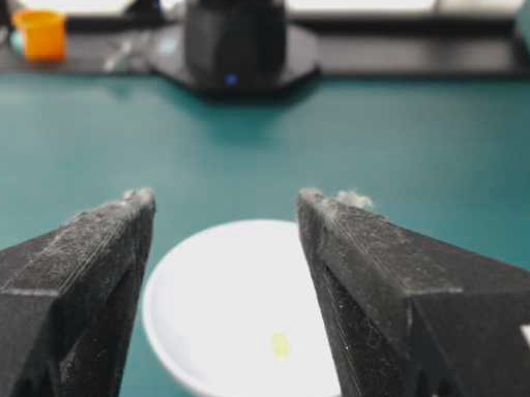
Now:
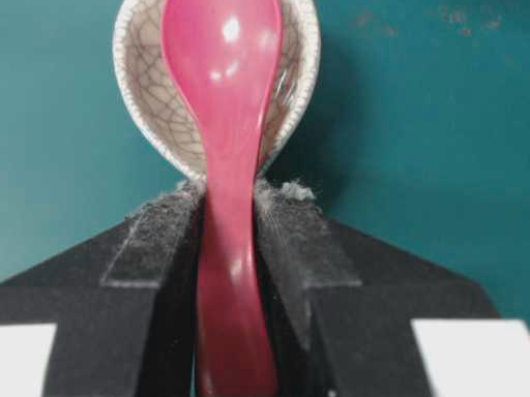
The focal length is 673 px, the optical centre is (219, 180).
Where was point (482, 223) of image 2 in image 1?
out of view
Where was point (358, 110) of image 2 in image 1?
out of view
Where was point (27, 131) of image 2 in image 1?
out of view
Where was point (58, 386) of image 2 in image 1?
on the gripper
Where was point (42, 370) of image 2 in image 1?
on the gripper
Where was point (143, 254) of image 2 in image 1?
on the gripper
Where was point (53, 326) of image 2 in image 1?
on the gripper
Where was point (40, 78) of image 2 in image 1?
out of view
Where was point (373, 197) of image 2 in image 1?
out of view
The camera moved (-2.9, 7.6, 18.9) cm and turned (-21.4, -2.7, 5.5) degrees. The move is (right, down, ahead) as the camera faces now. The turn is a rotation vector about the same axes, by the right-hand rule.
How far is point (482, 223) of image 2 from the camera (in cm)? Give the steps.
Match in image 1: out of view, so can't triangulate
Depth ≈ 17.9 cm
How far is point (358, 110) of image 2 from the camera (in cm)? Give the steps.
Match in image 1: out of view, so can't triangulate
Depth ≈ 20.5 cm
